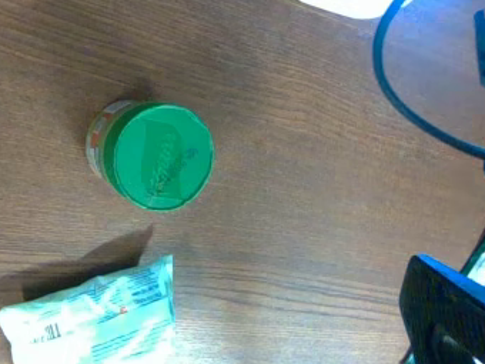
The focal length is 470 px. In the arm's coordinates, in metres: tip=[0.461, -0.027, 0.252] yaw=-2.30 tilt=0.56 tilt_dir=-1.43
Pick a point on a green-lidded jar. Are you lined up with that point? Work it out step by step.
Green-lidded jar: at (149, 136)
Going straight down, the gripper lands at: (42, 155)
Error right in the picture: about 0.053 m
Error up in the picture: about 0.018 m
Picture right, in the arm's axes = (cos(yaw), sin(yaw)) = (cos(-2.30), sin(-2.30)) = (-0.666, -0.746)
Picture up, in the arm's axes = (-sin(yaw), cos(yaw)) = (0.746, -0.666)
Move = error right * picture right + error up * picture up = 0.053 * (-0.666, -0.746) + 0.018 * (0.746, -0.666) = (-0.022, -0.052) m
New position = tip + move = (0.461, -0.027) + (-0.022, -0.052) = (0.439, -0.079) m
Distance to move = sqrt((-0.022)^2 + (-0.052)^2) = 0.056 m
Lined up (within 0.02 m)? 0.056 >= 0.02, so no
